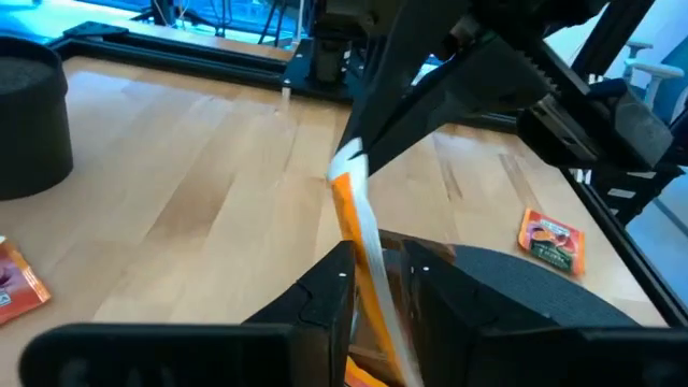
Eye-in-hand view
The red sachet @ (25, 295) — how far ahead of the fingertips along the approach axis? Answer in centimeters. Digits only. 9.7
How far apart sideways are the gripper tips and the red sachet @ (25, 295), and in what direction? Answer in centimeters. left: 22.5
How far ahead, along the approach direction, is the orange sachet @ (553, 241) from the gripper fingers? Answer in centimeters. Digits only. 22.8
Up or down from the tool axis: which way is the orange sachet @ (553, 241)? down
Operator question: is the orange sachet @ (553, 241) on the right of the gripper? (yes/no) yes
